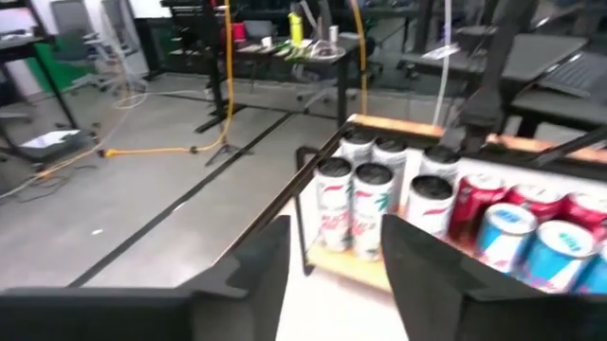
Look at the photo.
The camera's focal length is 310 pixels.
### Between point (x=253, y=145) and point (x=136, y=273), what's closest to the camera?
point (x=136, y=273)

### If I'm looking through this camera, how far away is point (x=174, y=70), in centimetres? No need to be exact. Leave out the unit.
466

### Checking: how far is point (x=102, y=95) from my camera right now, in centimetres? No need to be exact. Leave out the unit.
430

